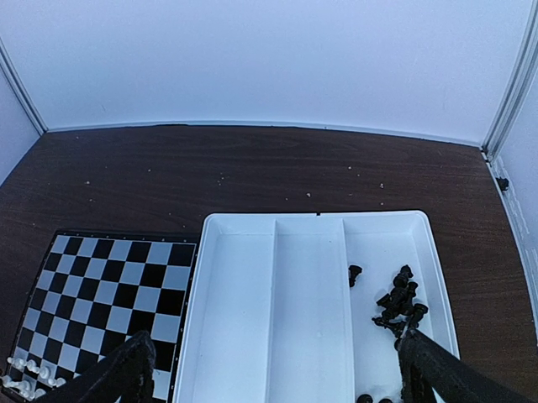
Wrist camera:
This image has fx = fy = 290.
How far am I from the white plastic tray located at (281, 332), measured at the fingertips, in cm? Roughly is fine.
About 21 centimetres.
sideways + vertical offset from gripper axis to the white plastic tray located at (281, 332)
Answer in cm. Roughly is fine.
1 centimetre to the right and 15 centimetres down.
